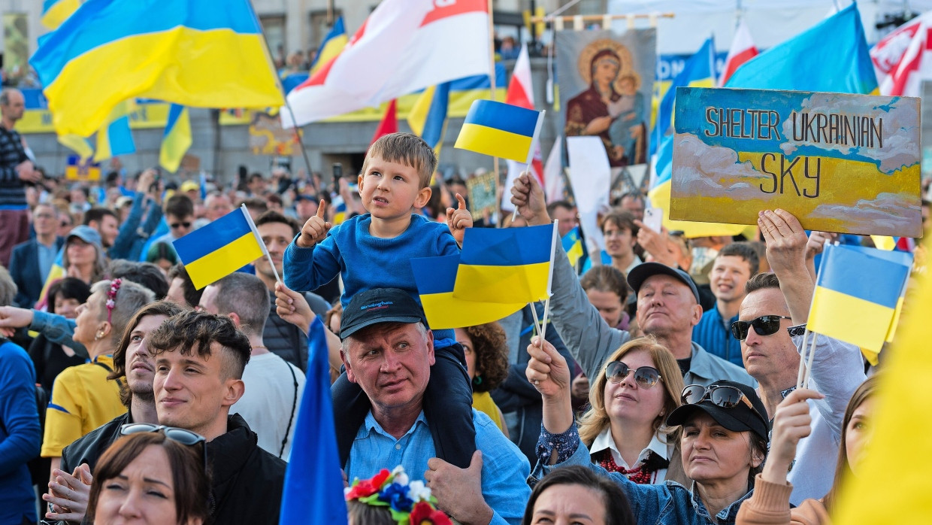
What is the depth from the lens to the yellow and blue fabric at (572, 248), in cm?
797.3
